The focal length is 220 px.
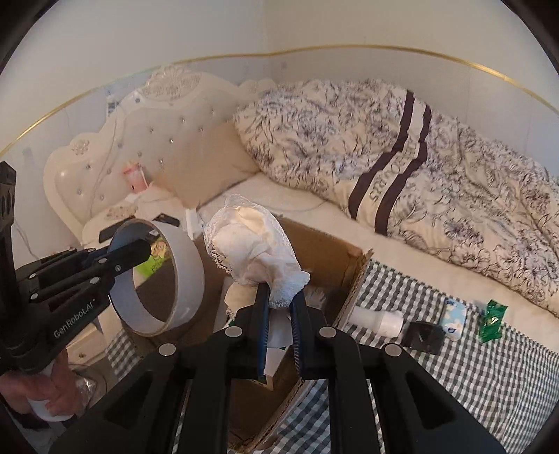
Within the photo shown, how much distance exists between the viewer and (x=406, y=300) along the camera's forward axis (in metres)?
0.35

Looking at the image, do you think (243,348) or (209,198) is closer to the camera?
(243,348)

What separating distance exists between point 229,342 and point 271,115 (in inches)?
30.86

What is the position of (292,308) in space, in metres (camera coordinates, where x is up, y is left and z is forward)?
(-0.036, -0.006, 0.101)

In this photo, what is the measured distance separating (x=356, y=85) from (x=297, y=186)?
0.53m

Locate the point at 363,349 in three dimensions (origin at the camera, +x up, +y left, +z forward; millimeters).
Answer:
(-44, -32, 70)

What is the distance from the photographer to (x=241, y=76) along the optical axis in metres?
1.12

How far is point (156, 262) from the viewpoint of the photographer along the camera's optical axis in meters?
0.45

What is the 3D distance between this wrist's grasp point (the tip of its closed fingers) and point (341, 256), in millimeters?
179

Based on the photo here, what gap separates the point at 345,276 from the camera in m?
0.30

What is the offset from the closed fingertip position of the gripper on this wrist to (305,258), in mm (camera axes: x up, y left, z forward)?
(-1, -40, 203)

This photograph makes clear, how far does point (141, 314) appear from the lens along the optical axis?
0.434 ft

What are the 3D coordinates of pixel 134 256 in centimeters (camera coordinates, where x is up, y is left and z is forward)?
(-1.7, 11.3, 14.1)

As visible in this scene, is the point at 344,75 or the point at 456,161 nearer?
the point at 456,161

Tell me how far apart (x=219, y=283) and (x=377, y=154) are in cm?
59.7

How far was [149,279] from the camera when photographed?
244 millimetres

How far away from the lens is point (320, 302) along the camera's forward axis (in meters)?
0.31

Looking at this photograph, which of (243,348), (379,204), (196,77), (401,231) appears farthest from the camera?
(196,77)

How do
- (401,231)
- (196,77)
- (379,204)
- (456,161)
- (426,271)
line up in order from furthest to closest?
(196,77) → (456,161) → (379,204) → (401,231) → (426,271)

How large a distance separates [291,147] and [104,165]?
0.83 metres

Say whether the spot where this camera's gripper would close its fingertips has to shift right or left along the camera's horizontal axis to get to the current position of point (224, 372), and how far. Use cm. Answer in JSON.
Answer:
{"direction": "left", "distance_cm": 1.8}

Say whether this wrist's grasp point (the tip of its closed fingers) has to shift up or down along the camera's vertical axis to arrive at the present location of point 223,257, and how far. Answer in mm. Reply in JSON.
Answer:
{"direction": "up", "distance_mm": 24}

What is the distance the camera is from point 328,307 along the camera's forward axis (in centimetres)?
32.2

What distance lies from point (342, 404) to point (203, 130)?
1230mm

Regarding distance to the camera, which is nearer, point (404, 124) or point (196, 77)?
point (404, 124)

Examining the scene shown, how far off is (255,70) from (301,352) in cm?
162.9

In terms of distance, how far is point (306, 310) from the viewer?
0.09m
